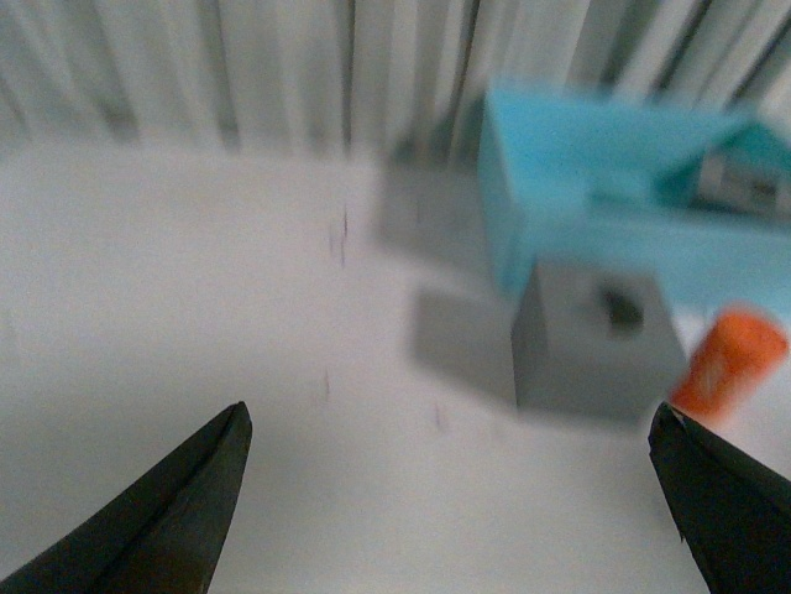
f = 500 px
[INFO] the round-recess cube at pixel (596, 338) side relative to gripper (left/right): Right.
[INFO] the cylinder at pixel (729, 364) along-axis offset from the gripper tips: 0.184 meters.
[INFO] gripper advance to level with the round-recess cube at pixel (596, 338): 0.202 meters.
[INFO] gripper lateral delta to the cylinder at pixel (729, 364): Right 0.214 meters.
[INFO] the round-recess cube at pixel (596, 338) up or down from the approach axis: Down.
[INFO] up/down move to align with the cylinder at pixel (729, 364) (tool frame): Down 0.127 meters.
